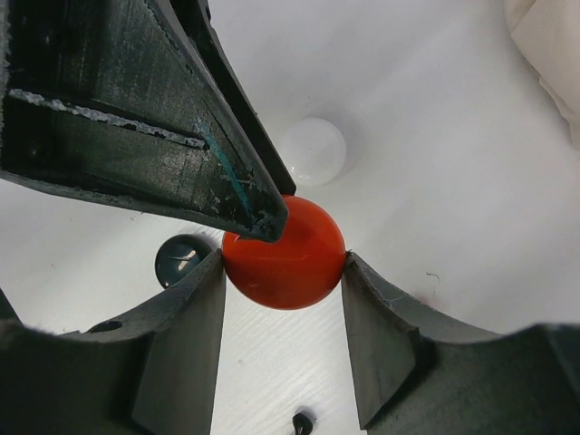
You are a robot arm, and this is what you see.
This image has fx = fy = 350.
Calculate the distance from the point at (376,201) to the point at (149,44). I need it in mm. around 196 mm
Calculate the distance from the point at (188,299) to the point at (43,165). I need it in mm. around 56 mm
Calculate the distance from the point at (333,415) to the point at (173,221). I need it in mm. around 195 mm
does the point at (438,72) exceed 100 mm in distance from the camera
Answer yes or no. yes
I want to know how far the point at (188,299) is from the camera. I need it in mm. around 93 mm
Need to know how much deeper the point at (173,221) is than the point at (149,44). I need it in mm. around 198 mm
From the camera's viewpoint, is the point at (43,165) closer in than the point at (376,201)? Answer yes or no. yes
